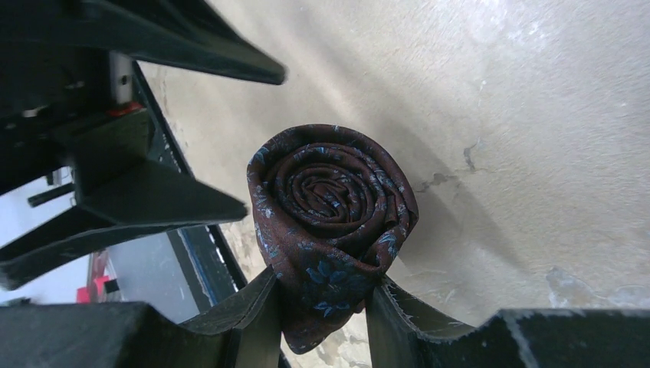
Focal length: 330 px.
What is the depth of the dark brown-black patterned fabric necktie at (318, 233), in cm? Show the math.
Actual span ≈ 6.4 cm
Edges: (260, 250), (416, 207)
Apparent span = sqrt((416 - 260)^2 + (250 - 207)^2) = 162 px
Distance = focal length * actual span / apparent span = 330 * 6.4 / 162 = 13.0 cm
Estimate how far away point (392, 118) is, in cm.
19.2
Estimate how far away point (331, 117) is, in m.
0.225
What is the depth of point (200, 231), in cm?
39.7
